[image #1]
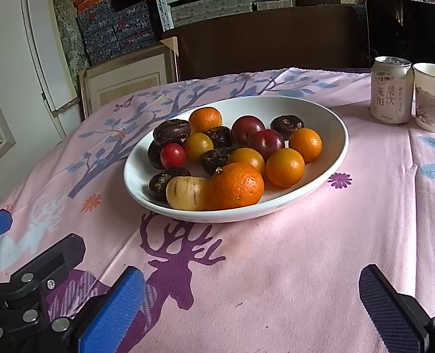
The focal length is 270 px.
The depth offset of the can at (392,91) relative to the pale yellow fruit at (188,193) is 6.9 centimetres.
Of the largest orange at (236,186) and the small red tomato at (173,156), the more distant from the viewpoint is the small red tomato.
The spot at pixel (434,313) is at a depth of 11.6 centimetres.
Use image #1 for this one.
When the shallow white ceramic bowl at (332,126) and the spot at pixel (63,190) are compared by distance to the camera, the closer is the shallow white ceramic bowl at (332,126).
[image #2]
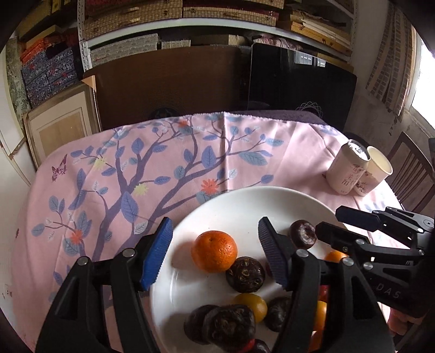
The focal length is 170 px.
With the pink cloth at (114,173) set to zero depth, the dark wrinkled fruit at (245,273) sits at -11.3 centimetres.
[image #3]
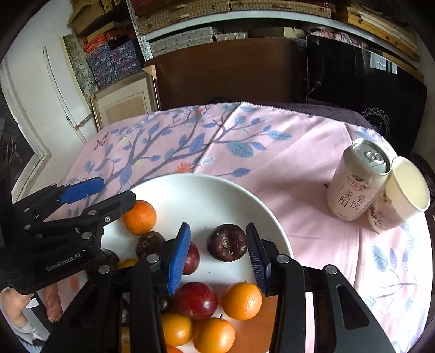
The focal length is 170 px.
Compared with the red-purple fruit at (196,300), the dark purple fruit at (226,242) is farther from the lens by 4.5 centimetres.
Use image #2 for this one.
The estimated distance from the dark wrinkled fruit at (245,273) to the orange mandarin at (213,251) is 4.2 centimetres.
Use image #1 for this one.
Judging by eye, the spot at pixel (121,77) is 129.6 centimetres from the camera.
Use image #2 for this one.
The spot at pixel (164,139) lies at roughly 31.9 centimetres from the camera.
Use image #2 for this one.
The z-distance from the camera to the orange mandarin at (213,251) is 14.6 centimetres.
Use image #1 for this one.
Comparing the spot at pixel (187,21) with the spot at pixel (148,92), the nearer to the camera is the spot at pixel (148,92).
